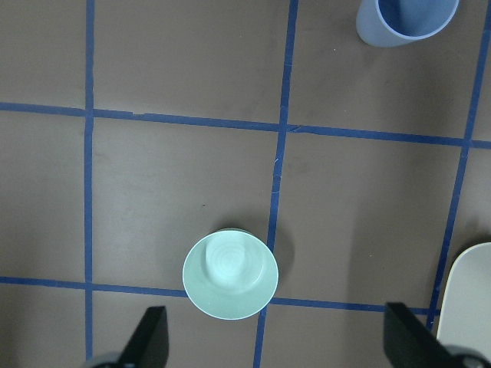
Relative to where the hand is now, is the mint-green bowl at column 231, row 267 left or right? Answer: left
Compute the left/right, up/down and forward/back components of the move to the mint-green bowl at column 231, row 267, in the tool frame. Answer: left: 36 mm, then down: 88 mm, then forward: 315 mm
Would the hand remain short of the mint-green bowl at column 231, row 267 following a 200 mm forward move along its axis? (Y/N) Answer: Y
